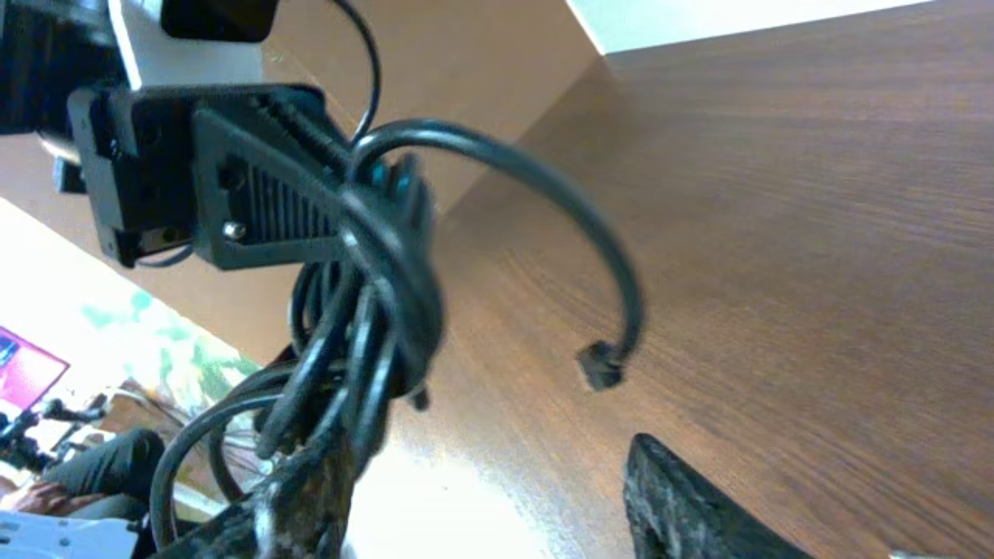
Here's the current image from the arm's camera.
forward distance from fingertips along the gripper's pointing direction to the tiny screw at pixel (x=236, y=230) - 10.8 cm
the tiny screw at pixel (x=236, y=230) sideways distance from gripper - left: 9.8 cm
